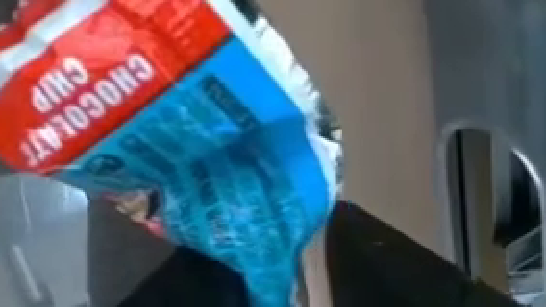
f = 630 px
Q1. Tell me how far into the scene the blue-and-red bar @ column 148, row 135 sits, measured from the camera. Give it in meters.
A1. Approximately 0.082 m

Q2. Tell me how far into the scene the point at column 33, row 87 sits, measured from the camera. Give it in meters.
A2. Approximately 0.078 m

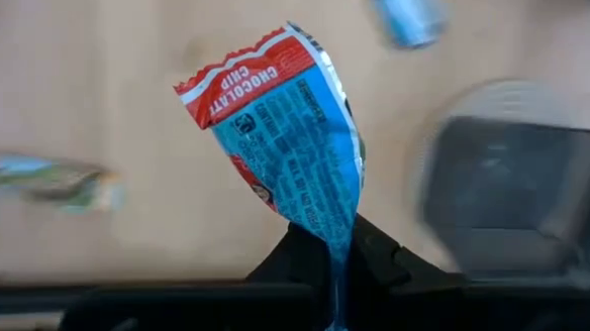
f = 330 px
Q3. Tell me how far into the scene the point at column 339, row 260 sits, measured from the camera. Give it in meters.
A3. Approximately 0.083 m

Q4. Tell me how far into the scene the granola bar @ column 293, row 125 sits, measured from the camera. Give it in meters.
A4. Approximately 0.082 m

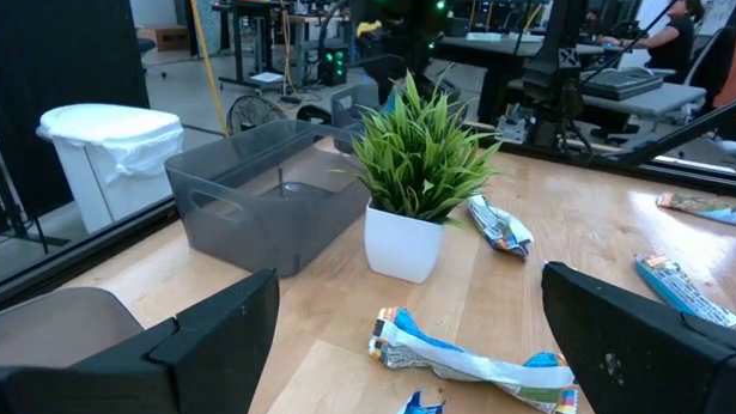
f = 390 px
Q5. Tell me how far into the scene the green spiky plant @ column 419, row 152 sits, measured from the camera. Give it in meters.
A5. Approximately 0.297 m

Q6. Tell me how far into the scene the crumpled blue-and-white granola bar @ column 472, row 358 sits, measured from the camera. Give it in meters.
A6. Approximately 0.236 m

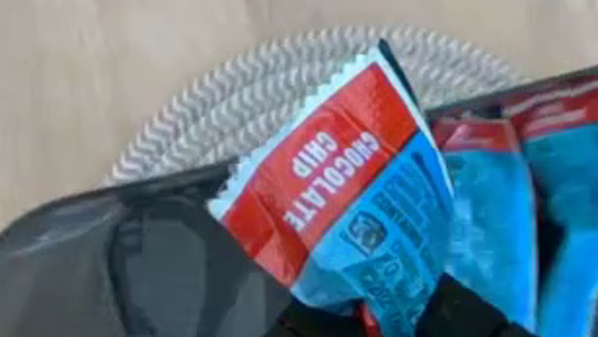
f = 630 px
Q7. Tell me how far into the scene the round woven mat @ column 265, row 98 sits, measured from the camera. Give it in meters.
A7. Approximately 0.205 m

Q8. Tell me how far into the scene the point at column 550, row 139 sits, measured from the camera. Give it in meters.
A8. Approximately 0.176 m

